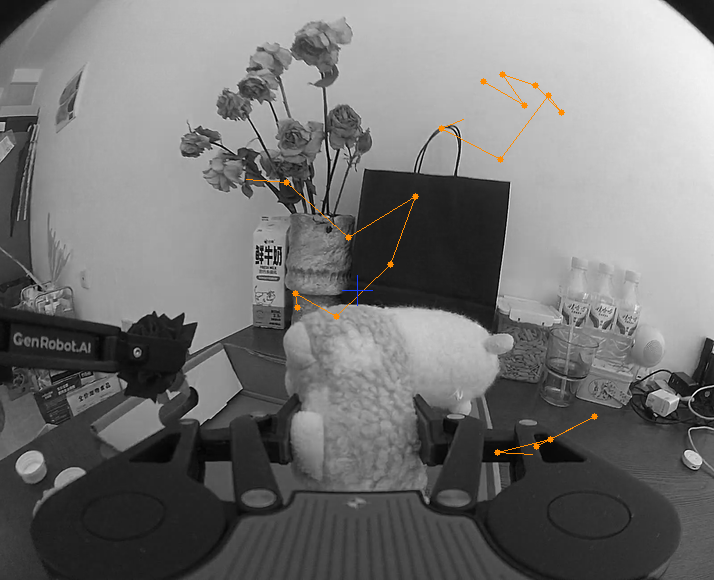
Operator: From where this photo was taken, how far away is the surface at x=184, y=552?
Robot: About 37 mm.
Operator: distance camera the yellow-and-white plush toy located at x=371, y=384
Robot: About 122 mm.
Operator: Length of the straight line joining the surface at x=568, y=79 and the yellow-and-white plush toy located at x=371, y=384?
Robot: About 729 mm.
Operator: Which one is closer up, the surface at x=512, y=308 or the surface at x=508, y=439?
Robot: The surface at x=508, y=439.
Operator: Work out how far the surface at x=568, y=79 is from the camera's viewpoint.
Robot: About 428 mm.
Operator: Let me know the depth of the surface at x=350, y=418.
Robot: About 113 mm.
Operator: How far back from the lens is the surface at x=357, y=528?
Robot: About 48 mm.
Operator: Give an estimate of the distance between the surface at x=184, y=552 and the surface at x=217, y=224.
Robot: About 889 mm.
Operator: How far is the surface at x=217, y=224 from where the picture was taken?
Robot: About 800 mm.
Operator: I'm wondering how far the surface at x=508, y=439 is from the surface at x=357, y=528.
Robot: About 58 mm.
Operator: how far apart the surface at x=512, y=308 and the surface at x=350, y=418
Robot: About 472 mm.
